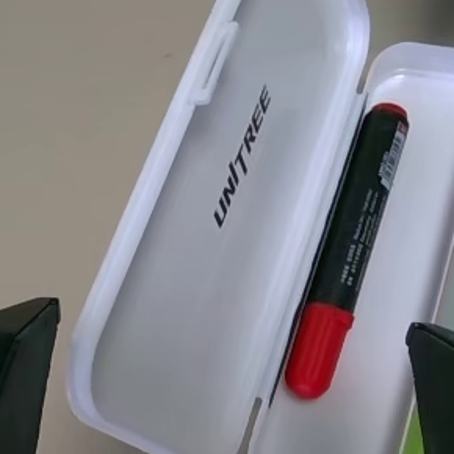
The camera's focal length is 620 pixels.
Please check if the marker's width goes beyond 4 cm. Write 1 for yes and 0 for no.
0
